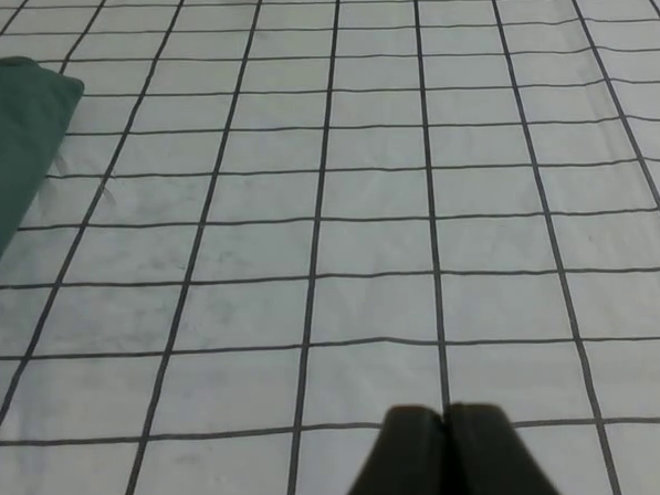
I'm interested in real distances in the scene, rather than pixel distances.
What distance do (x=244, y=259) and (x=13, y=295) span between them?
0.285 ft

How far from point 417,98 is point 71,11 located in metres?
0.239

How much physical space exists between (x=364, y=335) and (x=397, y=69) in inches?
8.66

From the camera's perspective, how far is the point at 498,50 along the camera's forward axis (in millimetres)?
552

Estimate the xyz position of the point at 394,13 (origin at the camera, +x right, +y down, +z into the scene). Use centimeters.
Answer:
(3.8, -14.1, 59.9)

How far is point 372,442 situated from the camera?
32.0cm

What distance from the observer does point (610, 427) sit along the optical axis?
0.319 meters

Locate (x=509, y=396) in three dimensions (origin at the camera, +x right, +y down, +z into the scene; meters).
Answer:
(0.060, 0.050, 0.333)

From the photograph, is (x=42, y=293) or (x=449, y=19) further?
(x=449, y=19)

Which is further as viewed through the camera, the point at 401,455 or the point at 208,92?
the point at 208,92

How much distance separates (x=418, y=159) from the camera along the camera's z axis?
46.1cm

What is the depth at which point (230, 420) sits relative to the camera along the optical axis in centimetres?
33.3

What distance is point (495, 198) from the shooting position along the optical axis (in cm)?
43.1

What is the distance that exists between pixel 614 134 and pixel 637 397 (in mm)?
180

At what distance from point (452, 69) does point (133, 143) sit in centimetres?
17.4

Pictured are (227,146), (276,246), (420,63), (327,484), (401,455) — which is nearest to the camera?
(401,455)

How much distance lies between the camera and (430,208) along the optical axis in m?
0.427

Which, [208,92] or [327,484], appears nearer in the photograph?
[327,484]

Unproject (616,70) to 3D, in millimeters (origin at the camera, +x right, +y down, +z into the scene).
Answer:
(154, -96, 527)

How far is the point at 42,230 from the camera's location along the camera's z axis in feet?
1.399

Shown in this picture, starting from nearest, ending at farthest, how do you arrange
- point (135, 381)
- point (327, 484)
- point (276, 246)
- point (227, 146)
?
point (327, 484)
point (135, 381)
point (276, 246)
point (227, 146)

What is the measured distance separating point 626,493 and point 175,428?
14.3 centimetres

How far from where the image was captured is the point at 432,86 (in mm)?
520
